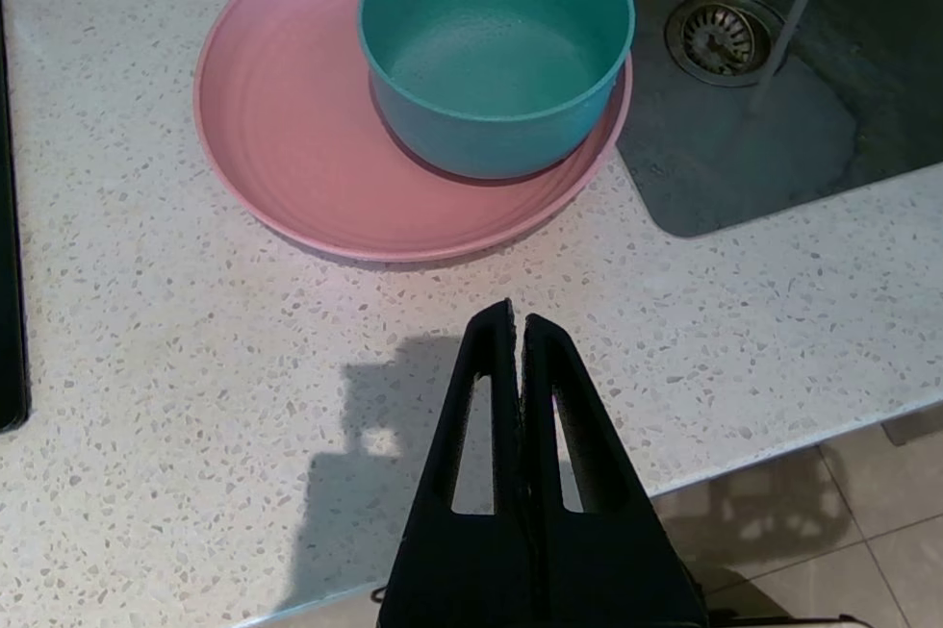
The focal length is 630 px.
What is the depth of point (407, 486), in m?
0.244
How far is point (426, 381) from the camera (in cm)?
25.8
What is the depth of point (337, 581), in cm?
23.4
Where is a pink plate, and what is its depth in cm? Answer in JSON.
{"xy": [315, 166], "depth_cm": 28.8}
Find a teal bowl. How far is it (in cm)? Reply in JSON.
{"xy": [494, 68], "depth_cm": 30.3}
